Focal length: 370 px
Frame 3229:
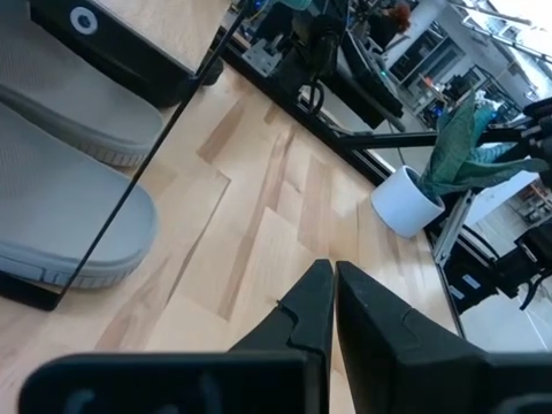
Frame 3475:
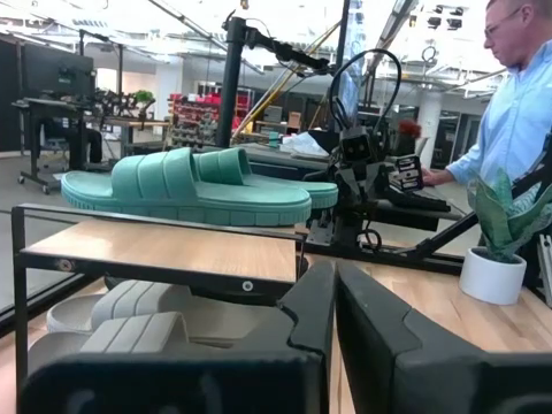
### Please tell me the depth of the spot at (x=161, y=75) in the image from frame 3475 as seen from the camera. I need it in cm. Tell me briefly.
408.3 centimetres or so.

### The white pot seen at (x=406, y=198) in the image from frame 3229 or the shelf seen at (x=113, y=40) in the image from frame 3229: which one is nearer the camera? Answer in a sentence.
The closer one is the shelf.

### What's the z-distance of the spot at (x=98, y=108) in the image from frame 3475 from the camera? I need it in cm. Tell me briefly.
369.6 centimetres, roughly.

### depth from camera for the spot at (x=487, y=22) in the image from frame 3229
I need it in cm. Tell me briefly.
351.9 centimetres, roughly.

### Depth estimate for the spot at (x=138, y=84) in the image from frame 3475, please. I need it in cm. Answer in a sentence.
The camera is 414.0 centimetres from the spot at (x=138, y=84) in the image from frame 3475.

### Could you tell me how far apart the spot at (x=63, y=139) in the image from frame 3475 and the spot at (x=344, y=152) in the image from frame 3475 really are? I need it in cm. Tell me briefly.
Roughly 391.0 centimetres in a straight line.

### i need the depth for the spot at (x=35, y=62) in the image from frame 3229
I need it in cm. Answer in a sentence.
The depth is 27.0 centimetres.

